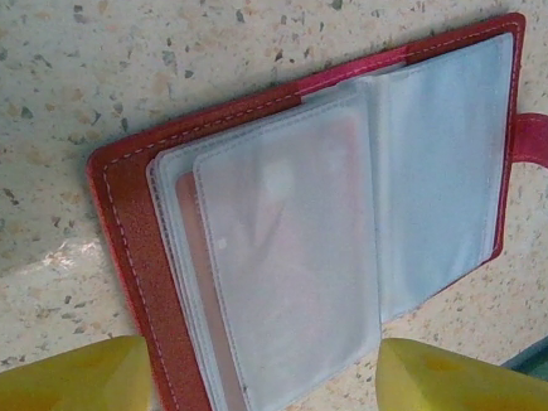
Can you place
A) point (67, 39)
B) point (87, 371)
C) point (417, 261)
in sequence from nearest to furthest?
point (87, 371), point (67, 39), point (417, 261)

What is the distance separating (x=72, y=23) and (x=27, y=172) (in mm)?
32

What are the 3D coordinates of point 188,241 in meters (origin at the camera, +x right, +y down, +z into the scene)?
(-0.021, 0.009, 0.119)

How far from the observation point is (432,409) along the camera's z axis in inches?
2.62

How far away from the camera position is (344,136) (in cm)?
13.2

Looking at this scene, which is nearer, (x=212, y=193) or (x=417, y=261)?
(x=212, y=193)

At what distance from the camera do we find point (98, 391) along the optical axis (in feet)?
0.226

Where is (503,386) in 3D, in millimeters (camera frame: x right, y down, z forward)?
(33, 26, 72)

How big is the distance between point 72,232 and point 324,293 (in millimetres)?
78

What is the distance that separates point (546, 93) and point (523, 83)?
2.0cm

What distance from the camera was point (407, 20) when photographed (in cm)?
14.9

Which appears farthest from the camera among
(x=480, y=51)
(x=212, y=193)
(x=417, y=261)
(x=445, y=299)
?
(x=445, y=299)

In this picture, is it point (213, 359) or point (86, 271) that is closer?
point (86, 271)

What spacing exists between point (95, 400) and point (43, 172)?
56mm

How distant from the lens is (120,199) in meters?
0.108

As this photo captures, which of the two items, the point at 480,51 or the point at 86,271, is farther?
the point at 480,51

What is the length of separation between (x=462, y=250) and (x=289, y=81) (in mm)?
110

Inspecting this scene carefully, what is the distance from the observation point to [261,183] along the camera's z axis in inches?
4.90

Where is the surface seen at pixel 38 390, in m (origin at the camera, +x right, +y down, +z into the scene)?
(-0.034, 0.026, 0.070)

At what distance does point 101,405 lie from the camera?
0.226 ft

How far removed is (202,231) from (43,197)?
0.037 metres

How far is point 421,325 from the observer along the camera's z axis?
21.6 centimetres

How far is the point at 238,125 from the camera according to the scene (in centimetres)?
11.8
